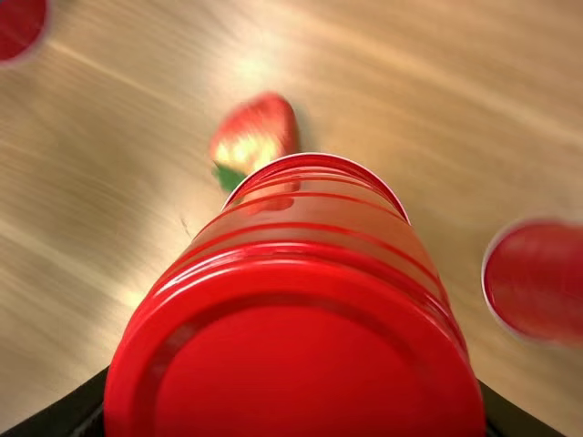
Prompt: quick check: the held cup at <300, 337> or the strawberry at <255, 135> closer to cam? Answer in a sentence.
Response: Looking at the held cup at <300, 337> and the strawberry at <255, 135>, what sits nearer the lens is the held cup.

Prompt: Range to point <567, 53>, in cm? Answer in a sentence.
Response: Measured from the camera, point <567, 53> is 27.7 centimetres away.

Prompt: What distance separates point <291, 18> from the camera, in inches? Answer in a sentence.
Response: From the viewpoint of this photo, point <291, 18> is 11.6 inches away.

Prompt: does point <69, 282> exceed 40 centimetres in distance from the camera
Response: nope

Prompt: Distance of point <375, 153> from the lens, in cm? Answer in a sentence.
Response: In camera coordinates, point <375, 153> has a depth of 28.4 centimetres.

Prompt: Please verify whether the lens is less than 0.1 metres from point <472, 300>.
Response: nope

